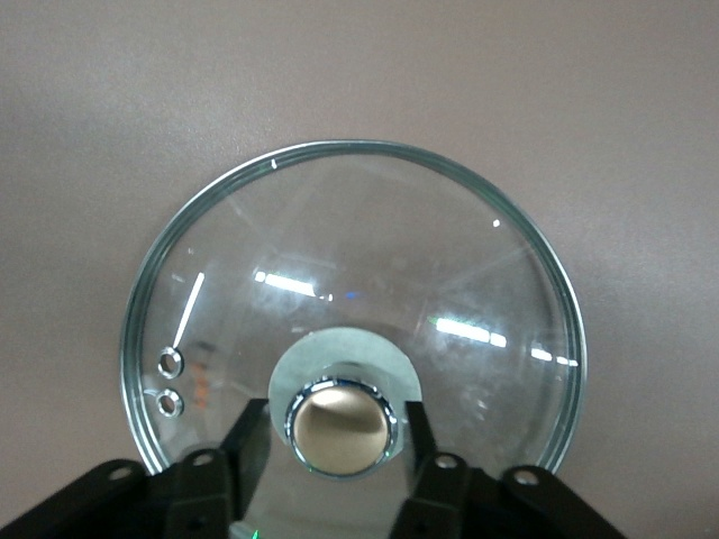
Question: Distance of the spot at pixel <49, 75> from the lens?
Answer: 20.9 cm

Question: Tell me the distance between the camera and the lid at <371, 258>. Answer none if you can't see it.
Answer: 22.0 cm

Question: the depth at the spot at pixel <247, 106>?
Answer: 21.3 cm

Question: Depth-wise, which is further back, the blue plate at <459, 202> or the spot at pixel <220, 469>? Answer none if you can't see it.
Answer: none

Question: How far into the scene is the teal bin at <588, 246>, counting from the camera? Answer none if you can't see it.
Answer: none

